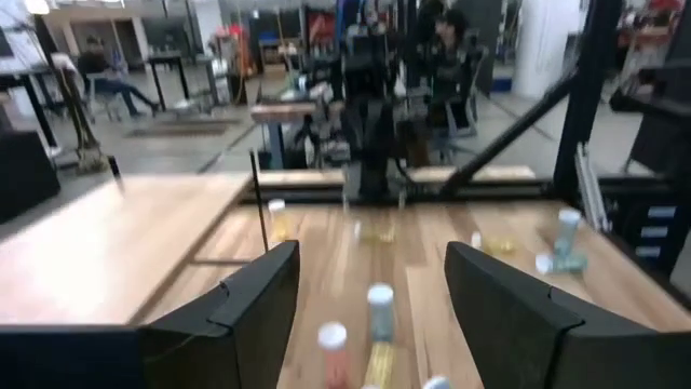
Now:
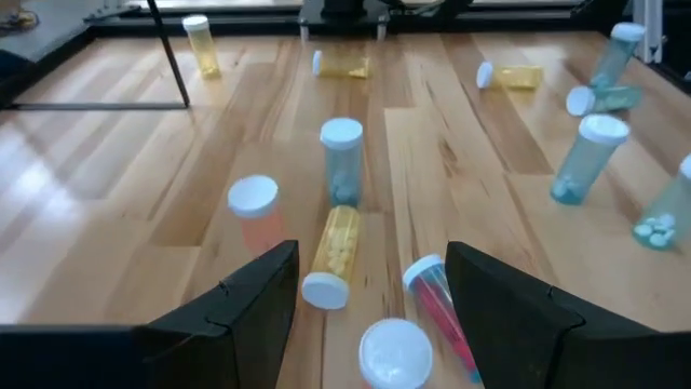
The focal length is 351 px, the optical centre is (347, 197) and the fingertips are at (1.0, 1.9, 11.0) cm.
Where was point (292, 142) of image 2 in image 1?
[343, 292]
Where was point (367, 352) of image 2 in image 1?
out of view
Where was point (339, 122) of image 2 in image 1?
[379, 288]
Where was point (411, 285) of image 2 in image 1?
out of view
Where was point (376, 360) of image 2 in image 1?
out of view
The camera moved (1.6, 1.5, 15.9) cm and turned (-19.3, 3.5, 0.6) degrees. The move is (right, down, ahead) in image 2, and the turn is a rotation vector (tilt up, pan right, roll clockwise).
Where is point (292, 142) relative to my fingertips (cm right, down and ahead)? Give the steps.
Match in image 1: (343, 292)
Lens distortion: small
Without the rotation = (343, 292) rotated by (19.3, -3.5, -0.6) degrees = (322, 172)
Parallax in x = 322 - 292 = 30 px
Pixels from centre = 322 - 347 = -25 px
Depth = (focal length · move right - pixels from centre · move ahead) / parallax = (351 · 1.6 - (-25) · 15.9) / 30 = (561.6 - (-397.5)) / 30 = 959.1 / 30 = 32.0 cm
Right of the camera = (x - centre x) · depth / focal length = (292 - 347) · 32.0 / 351 = -5.0 cm
Down from the camera = (y - centre y) · depth / focal length = (142 - 197) · 32.0 / 351 = -5.0 cm
From the fingertips = (right, down, depth) - fingertips = (-5.0, -5.0, 32.0) - (1.0, 1.9, 11.0) = (-6.0, -6.9, 21.0) cm
If I closed now, would that point be between the fingertips? no
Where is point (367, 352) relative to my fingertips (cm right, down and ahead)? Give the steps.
Match in image 1: out of view, so can't triangulate
Depth by eye ≈ 12.3 cm
Right of the camera = (x - centre x) · depth / focal length = (367 - 347) · 12.3 / 351 = 0.7 cm
Down from the camera = (y - centre y) · depth / focal length = (352 - 197) · 12.3 / 351 = 5.4 cm
From the fingertips = (right, down, depth) - fingertips = (0.7, 5.4, 12.3) - (1.0, 1.9, 11.0) = (-0.3, 3.5, 1.3) cm
If I closed now, would that point be between the fingertips? no
